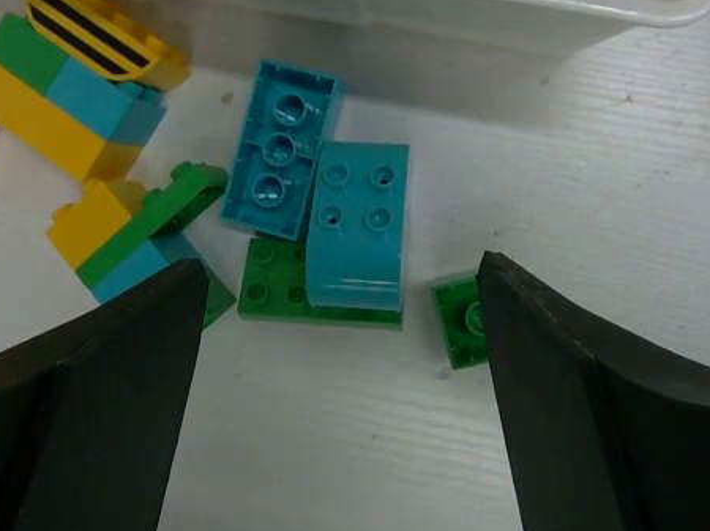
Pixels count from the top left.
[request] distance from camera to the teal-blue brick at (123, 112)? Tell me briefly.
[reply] Maybe 23.6 cm.
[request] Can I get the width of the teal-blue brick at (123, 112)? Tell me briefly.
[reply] About 2.0 cm, judging by the image.
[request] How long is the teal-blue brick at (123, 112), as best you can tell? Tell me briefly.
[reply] 4.3 cm.
